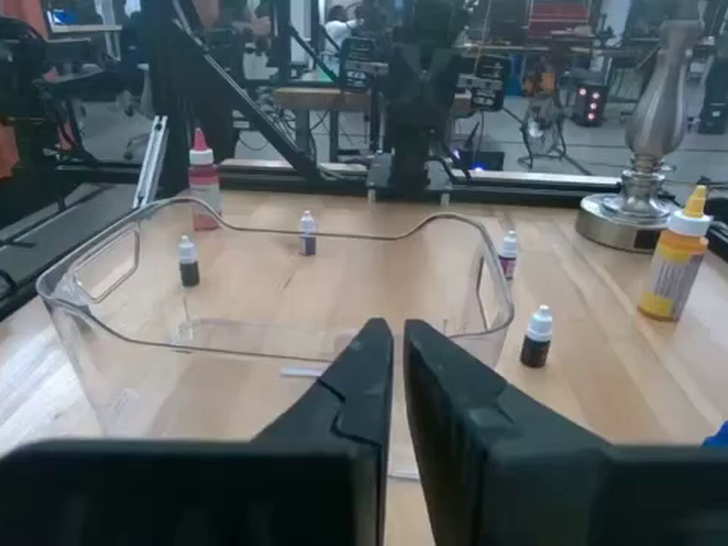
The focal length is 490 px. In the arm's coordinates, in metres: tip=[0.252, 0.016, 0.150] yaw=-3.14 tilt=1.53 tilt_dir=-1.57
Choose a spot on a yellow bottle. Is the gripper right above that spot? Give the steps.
Yellow bottle: at (681, 249)
Where the gripper would land: below the image
Gap right in the image ≈ 0.272 m
Gap up in the image ≈ 0.291 m
Image right, in the arm's axes = (cos(yaw), sin(yaw)) = (cos(-3.14), sin(-3.14)) = (-1.000, -0.002)
Image up, in the arm's axes = (-sin(yaw), cos(yaw)) = (0.002, -1.000)
Move = gap right · image right + gap up · image up = 0.272 · (-1.000, -0.002) + 0.291 · (0.002, -1.000) = (-0.271, -0.292) m
New position = tip + move = (0.252, 0.016) + (-0.271, -0.292) = (-0.019, -0.276) m
Length of the move = √((-0.271)² + (-0.292)²) = 0.398 m
Lined up (within 0.02 m)? 0.398 ≥ 0.02, so no
